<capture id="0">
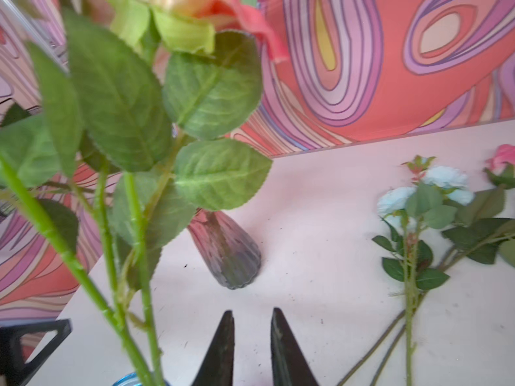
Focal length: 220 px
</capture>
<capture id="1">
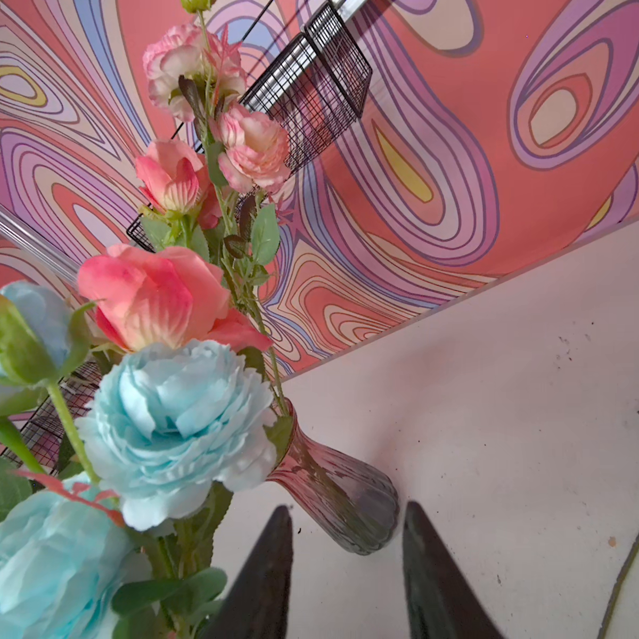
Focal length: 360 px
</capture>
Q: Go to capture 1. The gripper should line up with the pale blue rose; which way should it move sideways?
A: Left.
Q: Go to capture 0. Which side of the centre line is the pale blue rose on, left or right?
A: Right.
